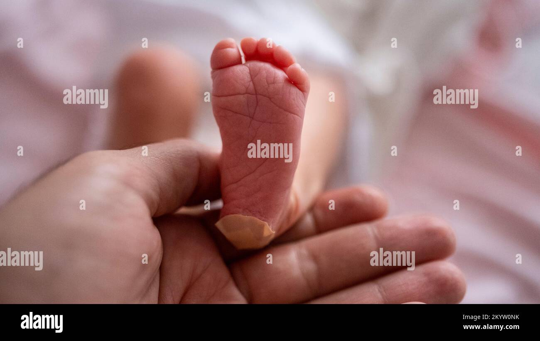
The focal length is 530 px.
What distance separates the beige bandage at [246, 231] from the camera?
Options: 134.1 centimeters | 69.7 centimeters | 36.3 centimeters | 18.8 centimeters
18.8 centimeters
What distance separates the surface at [270, 201] from the camera?
Options: 10.4 centimeters | 18.1 centimeters | 3.4 centimeters | 6.0 centimeters
18.1 centimeters
What distance separates the surface at [268, 53] from the camera?
Options: 17.0 centimeters | 8.1 centimeters | 35.7 centimeters
17.0 centimeters
What distance separates the surface at [394, 235] from the camera?
Options: 9.7 centimeters | 45.5 centimeters | 21.0 centimeters
21.0 centimeters
What distance separates the surface at [537, 278] from the camera?
Options: 2.9 centimeters | 12.0 centimeters | 24.2 centimeters | 5.9 centimeters
24.2 centimeters
